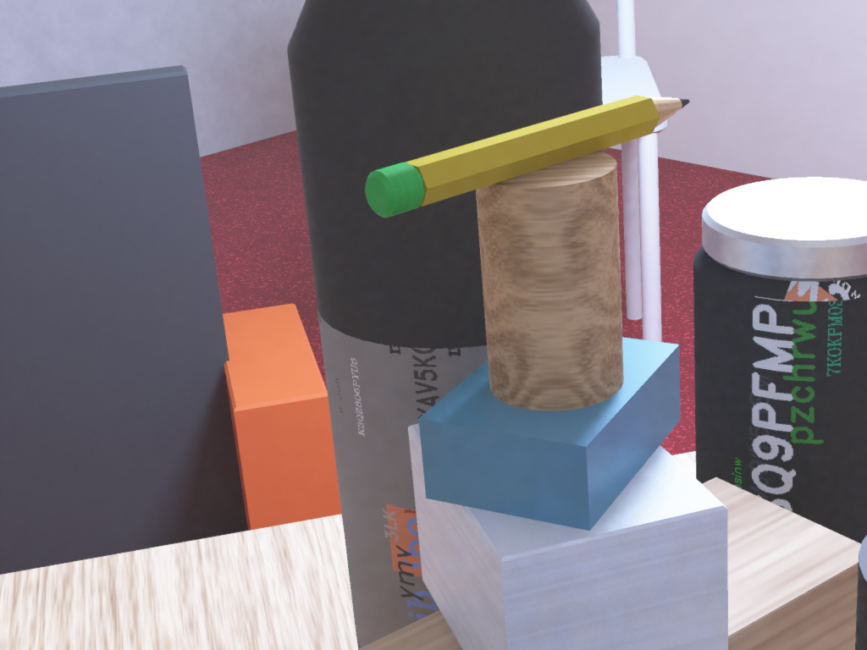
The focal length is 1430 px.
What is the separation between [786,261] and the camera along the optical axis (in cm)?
48.2

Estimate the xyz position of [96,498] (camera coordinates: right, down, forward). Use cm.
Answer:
(-43.4, 22.4, 183.8)

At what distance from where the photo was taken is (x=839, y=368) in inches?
19.26

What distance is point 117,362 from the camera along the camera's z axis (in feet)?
5.838

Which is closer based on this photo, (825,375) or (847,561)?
(847,561)

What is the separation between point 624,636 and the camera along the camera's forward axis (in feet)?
1.074

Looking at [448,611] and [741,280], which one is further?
[741,280]

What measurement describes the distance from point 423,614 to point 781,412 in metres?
0.155

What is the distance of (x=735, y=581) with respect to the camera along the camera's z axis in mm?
382

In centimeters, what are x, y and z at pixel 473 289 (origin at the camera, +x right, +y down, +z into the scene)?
(1.1, -1.0, 38.4)

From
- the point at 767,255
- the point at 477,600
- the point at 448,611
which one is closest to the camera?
the point at 477,600

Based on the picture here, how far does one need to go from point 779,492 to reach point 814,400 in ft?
0.128

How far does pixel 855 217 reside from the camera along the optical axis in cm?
49.6

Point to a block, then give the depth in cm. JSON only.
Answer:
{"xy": [582, 575], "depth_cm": 31.8}

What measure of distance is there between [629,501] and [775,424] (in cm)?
19.0

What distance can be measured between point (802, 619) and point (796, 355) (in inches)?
5.30

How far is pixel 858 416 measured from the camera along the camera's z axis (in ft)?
1.630

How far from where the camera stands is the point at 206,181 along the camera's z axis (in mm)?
3552
